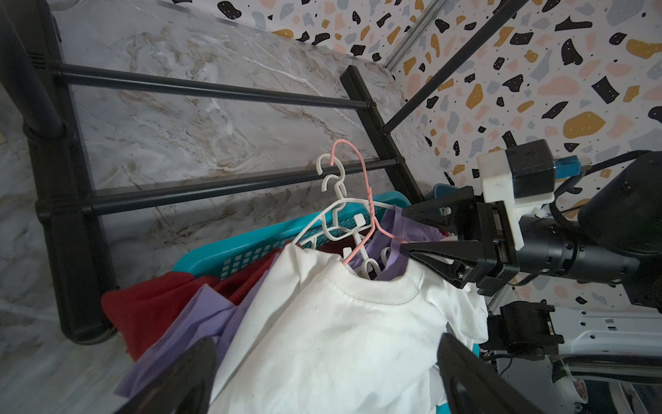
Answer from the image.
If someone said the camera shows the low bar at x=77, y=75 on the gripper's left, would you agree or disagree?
agree
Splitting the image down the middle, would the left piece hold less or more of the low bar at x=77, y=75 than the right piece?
more
